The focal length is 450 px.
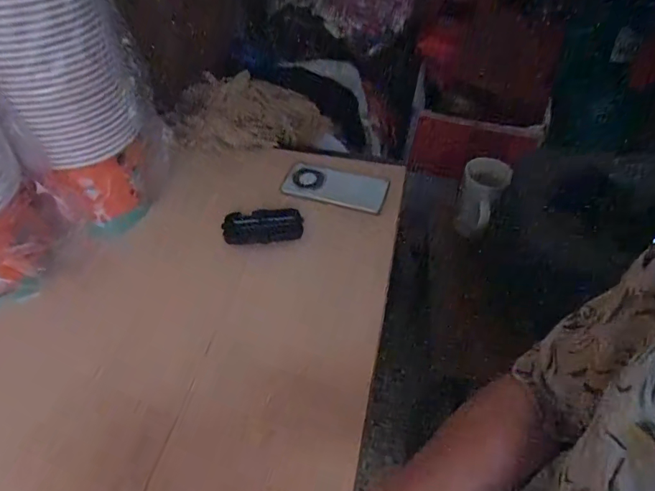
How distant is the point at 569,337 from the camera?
0.376 metres

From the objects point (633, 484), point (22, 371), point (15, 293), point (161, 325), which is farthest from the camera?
point (161, 325)

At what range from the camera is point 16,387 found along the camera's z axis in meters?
0.597

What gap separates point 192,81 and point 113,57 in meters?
0.270

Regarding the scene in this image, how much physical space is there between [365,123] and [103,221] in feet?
2.231

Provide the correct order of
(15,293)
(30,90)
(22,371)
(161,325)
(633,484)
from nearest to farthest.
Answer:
(633,484) < (30,90) < (15,293) < (22,371) < (161,325)

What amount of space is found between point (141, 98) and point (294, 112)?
1.020 feet

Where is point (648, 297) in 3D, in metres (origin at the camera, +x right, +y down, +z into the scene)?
(0.199, 0.032, 0.282)

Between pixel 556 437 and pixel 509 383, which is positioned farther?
pixel 509 383

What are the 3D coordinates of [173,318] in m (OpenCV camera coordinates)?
(-0.248, 0.117, 0.732)

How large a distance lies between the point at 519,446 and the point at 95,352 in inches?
23.40

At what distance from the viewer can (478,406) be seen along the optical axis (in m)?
0.398

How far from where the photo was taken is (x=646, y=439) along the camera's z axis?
250 mm

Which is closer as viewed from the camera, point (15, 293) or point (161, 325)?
point (15, 293)

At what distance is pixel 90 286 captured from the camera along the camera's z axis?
656mm

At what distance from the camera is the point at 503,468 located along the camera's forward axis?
1.210 ft

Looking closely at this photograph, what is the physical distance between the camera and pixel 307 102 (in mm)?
848

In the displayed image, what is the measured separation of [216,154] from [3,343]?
402 millimetres

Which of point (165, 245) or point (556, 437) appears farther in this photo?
point (165, 245)

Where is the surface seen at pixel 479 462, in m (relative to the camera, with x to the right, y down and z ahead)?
(0.125, 0.179, 0.374)

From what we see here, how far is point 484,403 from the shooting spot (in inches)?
15.68

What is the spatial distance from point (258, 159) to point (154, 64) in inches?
8.76

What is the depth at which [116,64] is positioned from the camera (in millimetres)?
519
